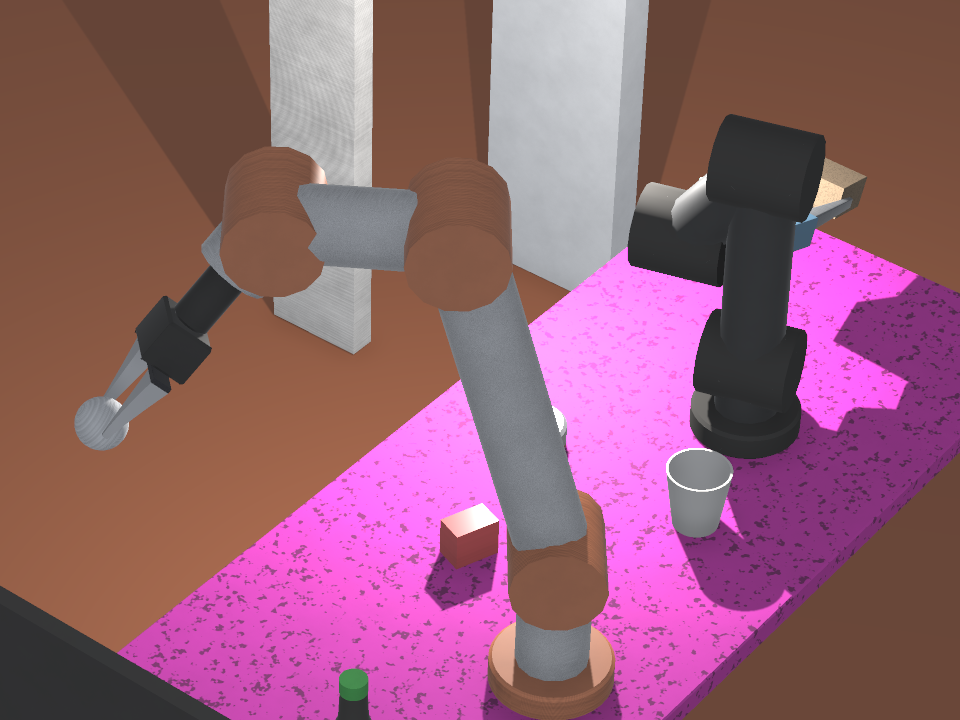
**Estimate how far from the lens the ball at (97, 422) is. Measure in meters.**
3.56

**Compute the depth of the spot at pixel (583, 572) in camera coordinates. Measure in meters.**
3.65

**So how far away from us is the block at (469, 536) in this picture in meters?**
3.94

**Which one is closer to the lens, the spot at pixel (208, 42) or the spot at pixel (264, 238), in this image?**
spot at pixel (264, 238)

